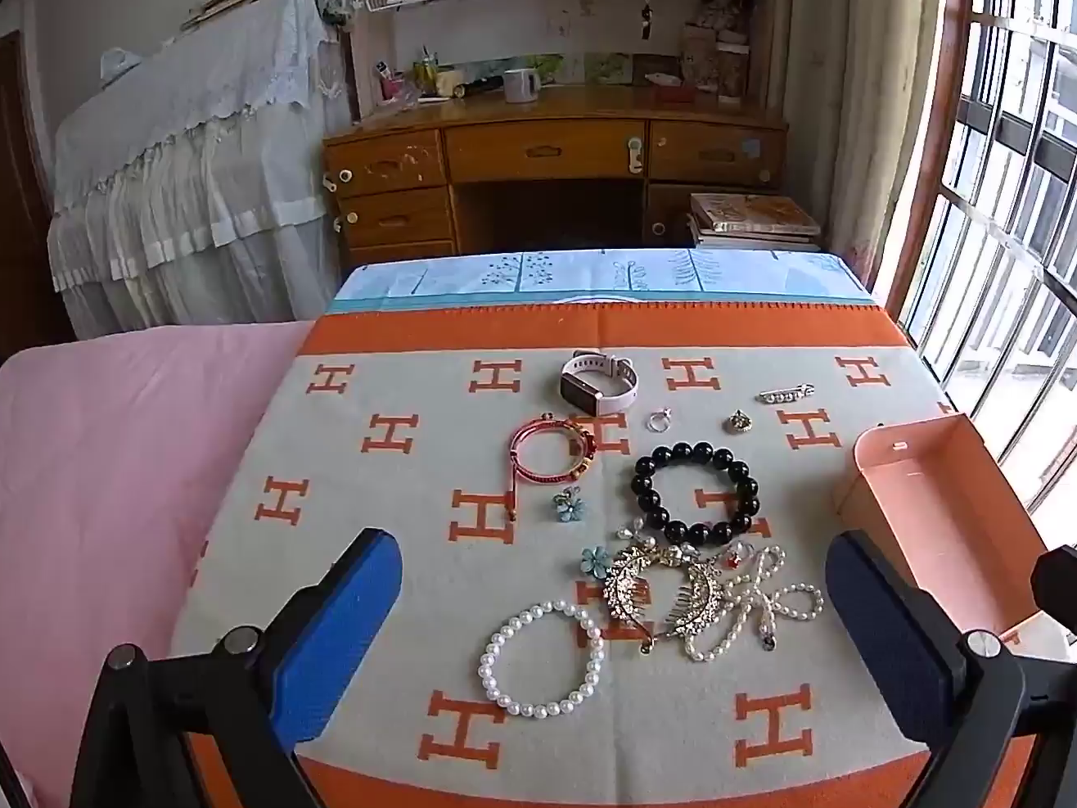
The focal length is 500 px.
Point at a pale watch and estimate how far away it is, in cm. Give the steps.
Pixel: (599, 379)
Edges: (559, 379), (637, 389)
Size in the image = √((637 - 559)² + (389 - 379)²) = 79 px
Actual size ≈ 6.9 cm
Depth = focal length · actual size / size in the image = 500 · 6.9 / 79 = 43.7 cm
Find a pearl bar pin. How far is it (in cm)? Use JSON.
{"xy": [785, 394], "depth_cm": 42.4}
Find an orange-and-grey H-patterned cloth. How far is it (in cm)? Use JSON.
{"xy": [464, 803], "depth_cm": 19.4}
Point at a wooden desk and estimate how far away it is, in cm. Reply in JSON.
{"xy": [554, 164], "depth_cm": 113.6}
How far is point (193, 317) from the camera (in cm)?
120.6
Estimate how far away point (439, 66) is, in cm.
135.8
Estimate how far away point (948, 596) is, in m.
0.27
